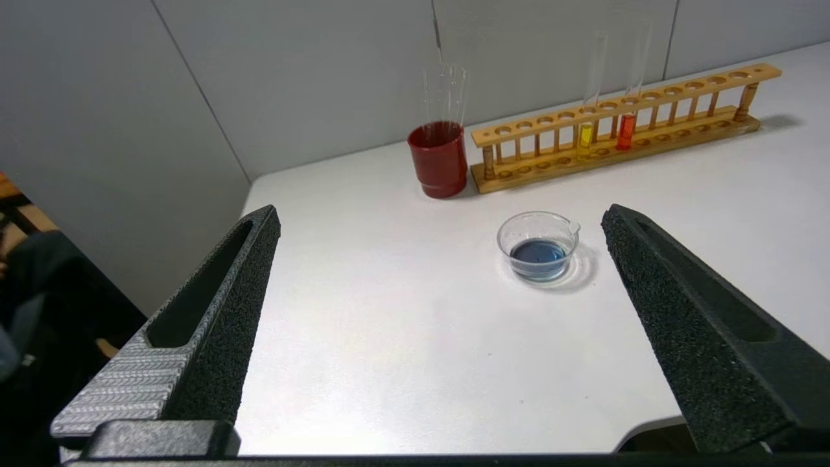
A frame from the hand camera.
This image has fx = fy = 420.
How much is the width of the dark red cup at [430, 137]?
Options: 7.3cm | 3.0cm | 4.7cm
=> 7.3cm
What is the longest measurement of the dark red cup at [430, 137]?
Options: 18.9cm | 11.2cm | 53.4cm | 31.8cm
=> 11.2cm
